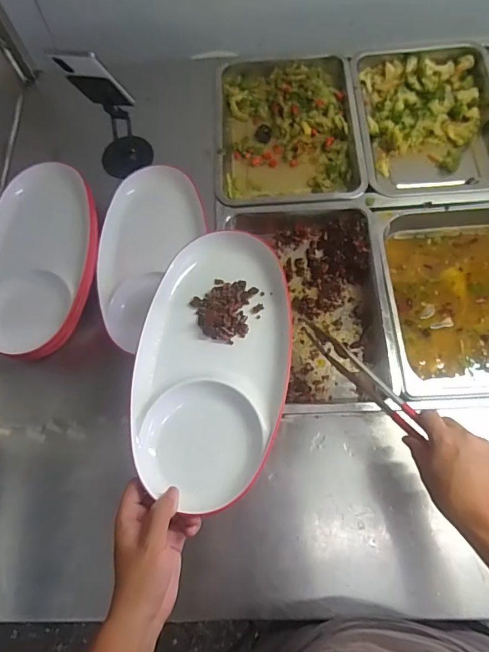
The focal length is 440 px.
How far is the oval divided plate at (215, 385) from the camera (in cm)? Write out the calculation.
Edges: (239, 230), (192, 515)
True size ~ 34.3 cm
Size in pixels = sqrt((239 - 192)**2 + (515 - 230)**2) = 289 px
Depth = focal length * true size / size in pixels = 440 * 34.3 / 289 = 52.2 cm
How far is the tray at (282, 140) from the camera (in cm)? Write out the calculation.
Edges: (216, 155), (362, 155)
True size ~ 27.7 cm
Size in pixels = 362 - 216 = 146 px
Depth = focal length * true size / size in pixels = 440 * 27.7 / 146 = 83.5 cm
